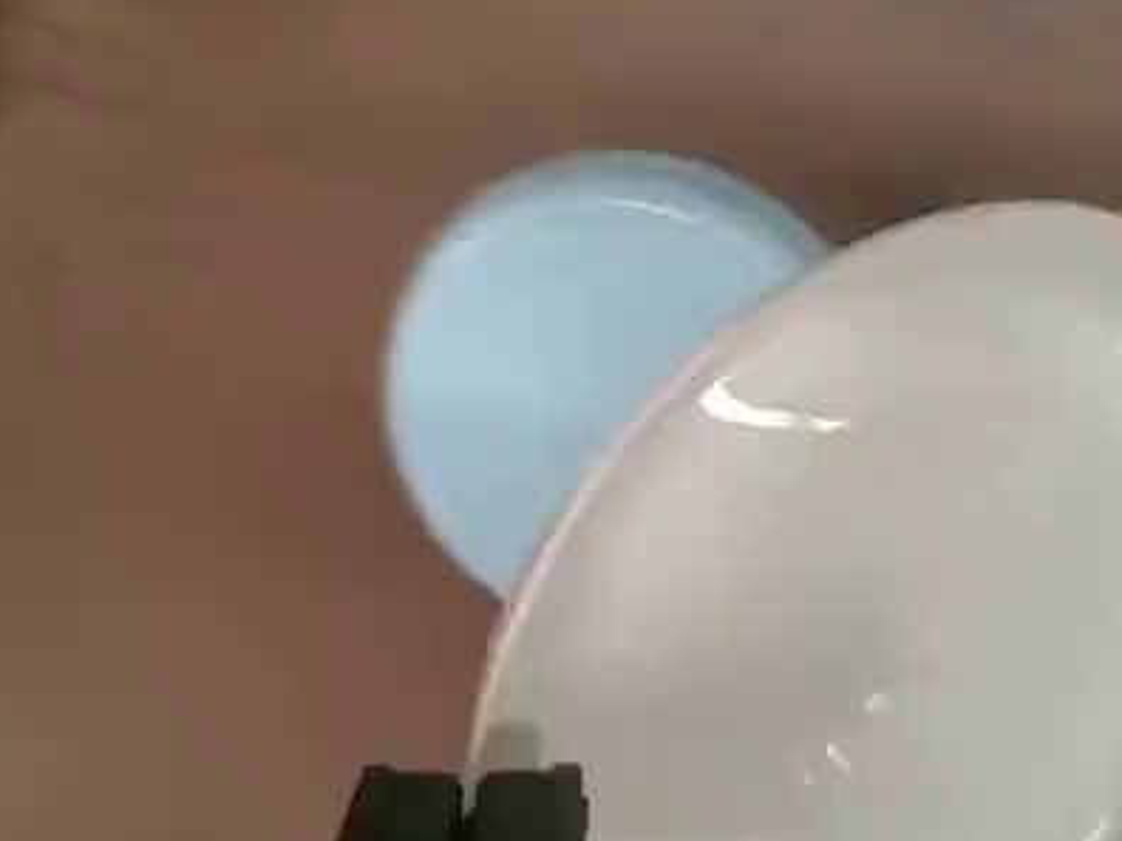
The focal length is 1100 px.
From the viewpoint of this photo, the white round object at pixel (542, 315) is 14 inches away.
